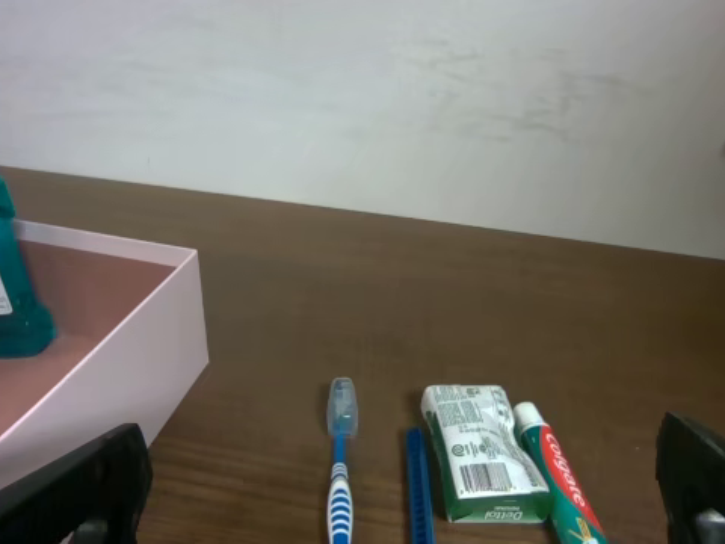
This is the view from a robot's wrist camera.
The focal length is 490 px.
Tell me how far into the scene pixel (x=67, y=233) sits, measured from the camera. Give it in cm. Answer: The depth is 32.9 cm.
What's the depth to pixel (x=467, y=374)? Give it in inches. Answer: Pixel (x=467, y=374) sits about 14.6 in away.
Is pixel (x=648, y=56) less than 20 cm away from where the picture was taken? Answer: no
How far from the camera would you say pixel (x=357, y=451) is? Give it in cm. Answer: Roughly 30.1 cm.
